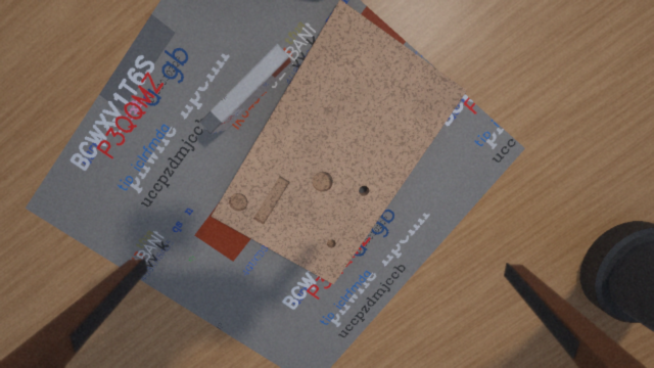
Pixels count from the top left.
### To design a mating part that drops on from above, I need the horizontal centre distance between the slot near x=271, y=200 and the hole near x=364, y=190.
7 cm

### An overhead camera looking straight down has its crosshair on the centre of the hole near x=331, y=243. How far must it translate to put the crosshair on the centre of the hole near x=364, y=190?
5 cm

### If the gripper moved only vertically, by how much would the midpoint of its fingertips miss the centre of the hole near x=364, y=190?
4 cm

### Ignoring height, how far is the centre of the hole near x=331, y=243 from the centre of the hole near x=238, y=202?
8 cm

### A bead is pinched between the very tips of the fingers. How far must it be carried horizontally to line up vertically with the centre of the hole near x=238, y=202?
7 cm

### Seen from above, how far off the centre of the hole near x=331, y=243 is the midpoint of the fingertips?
7 cm

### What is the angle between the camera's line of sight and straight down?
13°

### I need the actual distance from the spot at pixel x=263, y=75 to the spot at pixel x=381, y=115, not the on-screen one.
10 cm

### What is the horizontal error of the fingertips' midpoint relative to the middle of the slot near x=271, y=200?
4 cm

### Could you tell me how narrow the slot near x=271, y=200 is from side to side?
1 cm

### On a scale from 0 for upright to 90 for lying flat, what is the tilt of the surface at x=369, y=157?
90°

